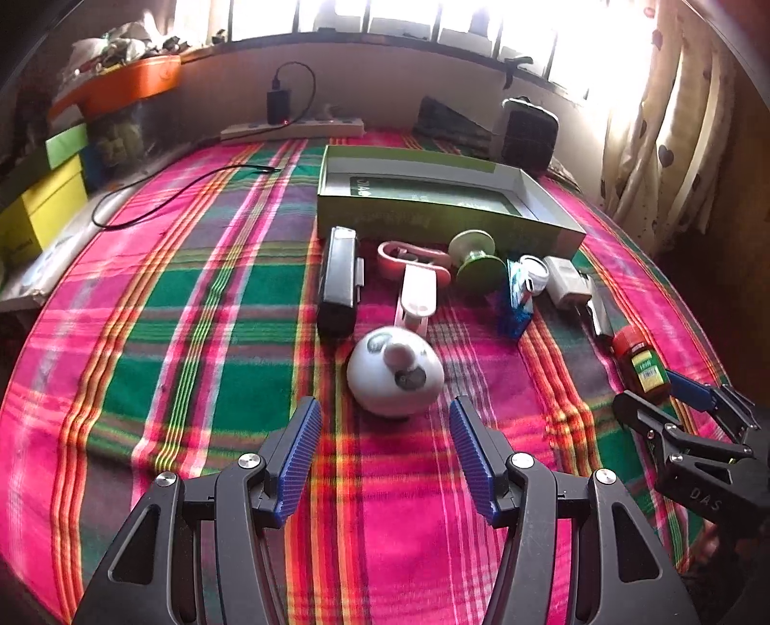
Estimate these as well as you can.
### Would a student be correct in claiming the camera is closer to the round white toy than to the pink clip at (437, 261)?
yes

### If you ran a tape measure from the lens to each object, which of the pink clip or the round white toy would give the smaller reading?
the round white toy

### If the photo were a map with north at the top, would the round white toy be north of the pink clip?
no

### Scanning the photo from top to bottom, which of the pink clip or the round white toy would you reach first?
the pink clip

